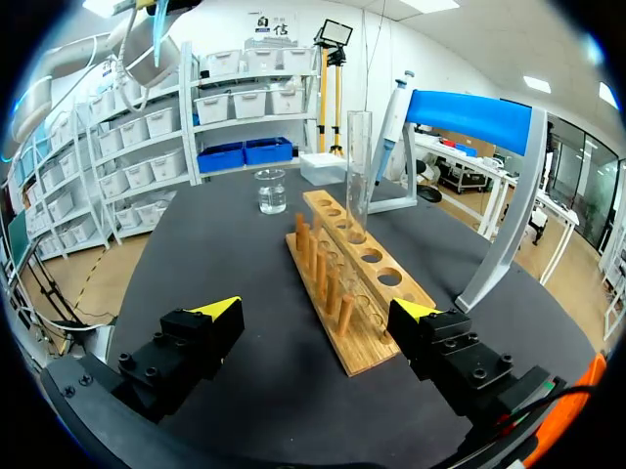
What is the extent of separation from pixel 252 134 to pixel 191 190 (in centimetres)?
174.5

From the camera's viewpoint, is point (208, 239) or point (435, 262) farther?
point (208, 239)

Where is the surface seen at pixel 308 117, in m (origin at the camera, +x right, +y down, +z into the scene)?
(-0.077, -0.985, 1.652)

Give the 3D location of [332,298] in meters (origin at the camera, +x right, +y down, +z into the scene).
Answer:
(0.015, 0.070, 0.197)

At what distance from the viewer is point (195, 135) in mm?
1461

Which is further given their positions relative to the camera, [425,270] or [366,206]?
[425,270]

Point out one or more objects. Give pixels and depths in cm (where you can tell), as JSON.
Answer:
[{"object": "pipette", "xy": [388, 132], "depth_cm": 31.6}, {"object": "clear test tube", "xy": [359, 171]}]

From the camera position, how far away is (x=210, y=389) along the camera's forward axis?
0.136 m

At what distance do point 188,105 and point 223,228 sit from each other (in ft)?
5.223

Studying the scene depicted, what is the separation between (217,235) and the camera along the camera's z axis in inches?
14.44

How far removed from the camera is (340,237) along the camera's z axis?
21.4 cm

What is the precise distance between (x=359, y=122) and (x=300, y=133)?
2.316 m

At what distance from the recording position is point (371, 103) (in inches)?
89.43

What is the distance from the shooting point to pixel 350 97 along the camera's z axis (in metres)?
2.153

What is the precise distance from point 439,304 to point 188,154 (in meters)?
1.928

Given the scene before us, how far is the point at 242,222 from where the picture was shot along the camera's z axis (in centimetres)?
41.1

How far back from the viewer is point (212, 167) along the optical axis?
156.6cm

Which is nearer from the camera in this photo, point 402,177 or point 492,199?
point 492,199
